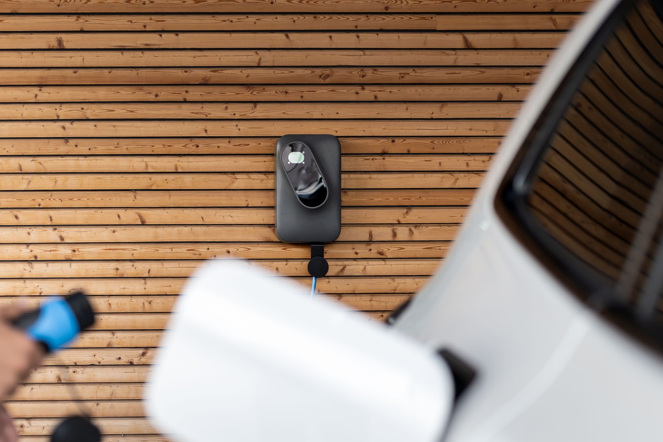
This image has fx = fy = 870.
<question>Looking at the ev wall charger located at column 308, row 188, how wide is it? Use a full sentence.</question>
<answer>The real-world width of the ev wall charger located at column 308, row 188 is close to 22.1 cm.</answer>
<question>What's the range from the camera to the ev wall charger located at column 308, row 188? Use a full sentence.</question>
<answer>The ev wall charger located at column 308, row 188 sits 293.9 cm from the camera.</answer>
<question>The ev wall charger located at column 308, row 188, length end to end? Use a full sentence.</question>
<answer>Measured along its longest side, the ev wall charger located at column 308, row 188 is about 36.8 cm.</answer>
